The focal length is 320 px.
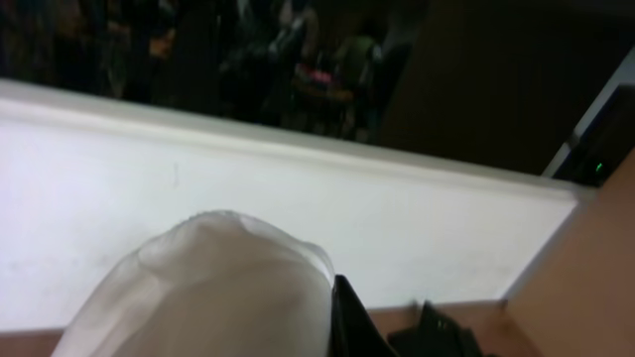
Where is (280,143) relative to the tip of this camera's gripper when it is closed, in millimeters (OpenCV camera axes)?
(-58, -86, 380)

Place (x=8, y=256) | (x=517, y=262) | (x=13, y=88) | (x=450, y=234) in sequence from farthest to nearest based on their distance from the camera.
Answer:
(x=517, y=262), (x=450, y=234), (x=8, y=256), (x=13, y=88)

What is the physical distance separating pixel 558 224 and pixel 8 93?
107.2cm

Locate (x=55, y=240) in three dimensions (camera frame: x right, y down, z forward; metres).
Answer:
(-0.361, 0.084, 0.434)

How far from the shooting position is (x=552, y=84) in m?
0.774

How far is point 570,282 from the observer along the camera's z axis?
2.529ft

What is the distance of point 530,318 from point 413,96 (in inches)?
26.45

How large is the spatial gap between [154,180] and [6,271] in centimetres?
23.9

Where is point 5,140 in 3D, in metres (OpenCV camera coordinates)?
(-0.353, -0.043, 0.358)

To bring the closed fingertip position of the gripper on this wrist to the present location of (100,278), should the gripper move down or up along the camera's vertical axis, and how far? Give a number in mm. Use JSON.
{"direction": "down", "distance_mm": 118}

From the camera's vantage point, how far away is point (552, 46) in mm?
720

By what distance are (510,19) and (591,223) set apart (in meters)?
0.509

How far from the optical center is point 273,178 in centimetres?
49.0

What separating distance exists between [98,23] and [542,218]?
0.972 m

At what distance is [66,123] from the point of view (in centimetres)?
36.9

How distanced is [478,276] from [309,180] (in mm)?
590

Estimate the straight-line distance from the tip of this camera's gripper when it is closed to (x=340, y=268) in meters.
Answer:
0.571

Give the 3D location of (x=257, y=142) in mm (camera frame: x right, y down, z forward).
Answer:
(-89, -52, 459)

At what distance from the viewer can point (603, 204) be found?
0.735m

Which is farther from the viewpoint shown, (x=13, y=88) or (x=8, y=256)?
(x=8, y=256)

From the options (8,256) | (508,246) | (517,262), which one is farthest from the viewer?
(517,262)

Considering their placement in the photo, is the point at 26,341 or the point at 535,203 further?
the point at 535,203

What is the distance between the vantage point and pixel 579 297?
0.745 m

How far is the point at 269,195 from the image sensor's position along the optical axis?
504 mm

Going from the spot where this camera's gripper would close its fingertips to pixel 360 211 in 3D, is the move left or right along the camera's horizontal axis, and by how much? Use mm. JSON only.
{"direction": "right", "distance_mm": 74}

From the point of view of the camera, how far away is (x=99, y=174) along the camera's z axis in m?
0.407

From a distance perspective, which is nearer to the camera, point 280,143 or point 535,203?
point 280,143
